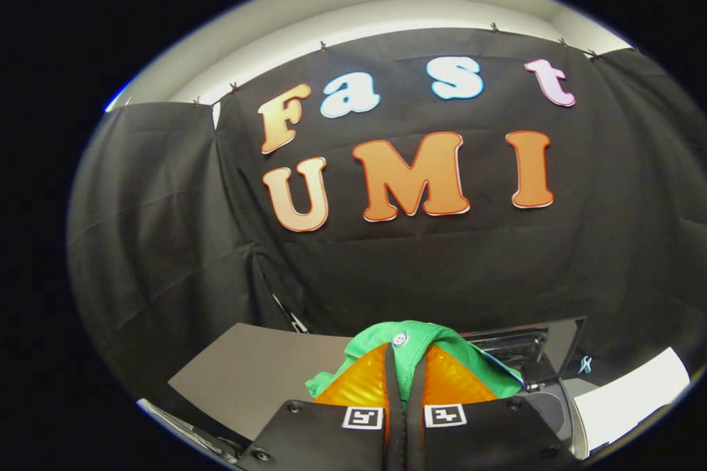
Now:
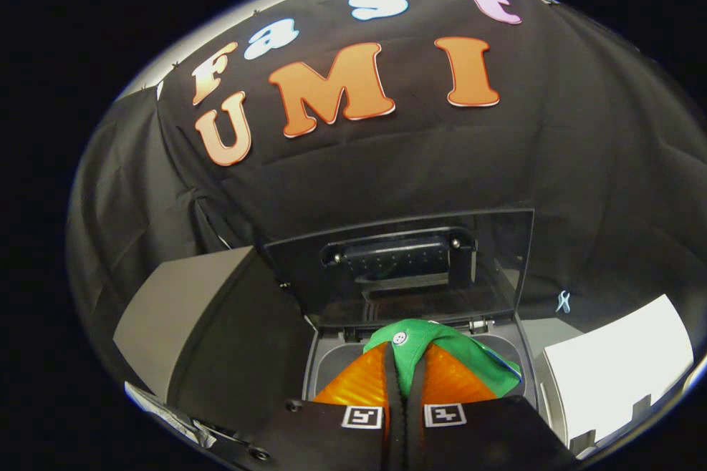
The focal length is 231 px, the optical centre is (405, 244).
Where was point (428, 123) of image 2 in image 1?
[494, 223]
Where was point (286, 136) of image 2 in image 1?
[366, 219]
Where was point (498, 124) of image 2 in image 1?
[549, 224]
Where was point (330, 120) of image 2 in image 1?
[410, 212]
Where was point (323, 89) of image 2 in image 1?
[407, 178]
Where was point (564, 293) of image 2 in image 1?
[586, 358]
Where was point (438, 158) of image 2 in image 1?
[499, 255]
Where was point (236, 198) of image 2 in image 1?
[297, 265]
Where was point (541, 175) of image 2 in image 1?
[577, 264]
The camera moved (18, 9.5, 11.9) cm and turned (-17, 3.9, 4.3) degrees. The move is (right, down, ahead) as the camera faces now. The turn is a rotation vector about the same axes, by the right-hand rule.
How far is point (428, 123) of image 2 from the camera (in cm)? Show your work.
In image 1: (494, 223)
Lens distortion: too large to triangulate
Depth by eye ≈ 60.9 cm
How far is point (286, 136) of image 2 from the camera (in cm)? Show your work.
In image 1: (366, 219)
Lens distortion: too large to triangulate
Depth by eye ≈ 61.2 cm
